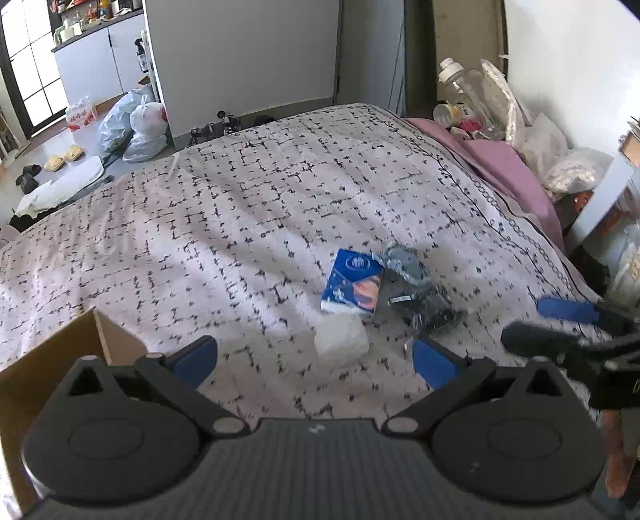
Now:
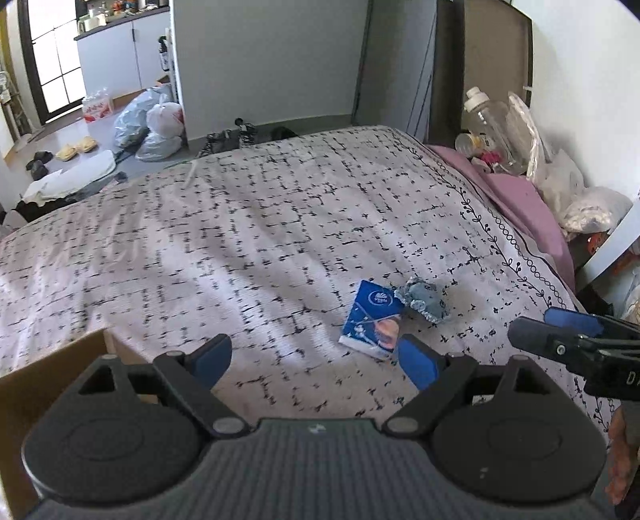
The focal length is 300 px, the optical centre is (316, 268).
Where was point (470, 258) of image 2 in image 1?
[450, 221]
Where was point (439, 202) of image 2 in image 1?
[416, 170]
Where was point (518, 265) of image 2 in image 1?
[500, 225]
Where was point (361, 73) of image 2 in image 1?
[339, 56]
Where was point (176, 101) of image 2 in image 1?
[158, 100]
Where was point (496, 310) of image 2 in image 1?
[479, 270]
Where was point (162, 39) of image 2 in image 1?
[138, 41]
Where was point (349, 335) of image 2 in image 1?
[328, 299]
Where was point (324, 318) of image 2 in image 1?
[305, 287]
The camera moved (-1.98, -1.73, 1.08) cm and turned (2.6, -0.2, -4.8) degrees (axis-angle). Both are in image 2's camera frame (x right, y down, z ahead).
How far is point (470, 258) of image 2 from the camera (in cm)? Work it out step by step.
Match in image 1: (450, 221)
Lens distortion: too large to triangulate
Estimated depth: about 36.0 cm
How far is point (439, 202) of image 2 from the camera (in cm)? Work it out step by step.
Match in image 1: (416, 170)
Lens distortion: too large to triangulate
Estimated depth: about 41.9 cm
